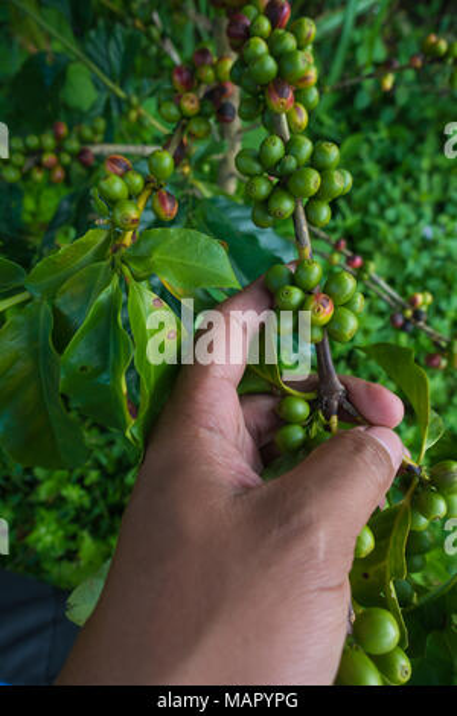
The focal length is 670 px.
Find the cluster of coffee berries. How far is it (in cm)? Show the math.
Position in the image: (200, 93)
Endpoints: (186, 131), (215, 58)
Size in the image = √((215 - 186)² + (131 - 58)²) = 79 px
True size ≈ 4.3 cm
Depth = focal length · true size / size in the image = 670 · 4.3 / 79 = 36.5 cm
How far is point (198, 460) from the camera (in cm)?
27.0
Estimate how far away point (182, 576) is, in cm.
24.5
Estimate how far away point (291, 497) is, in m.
0.252
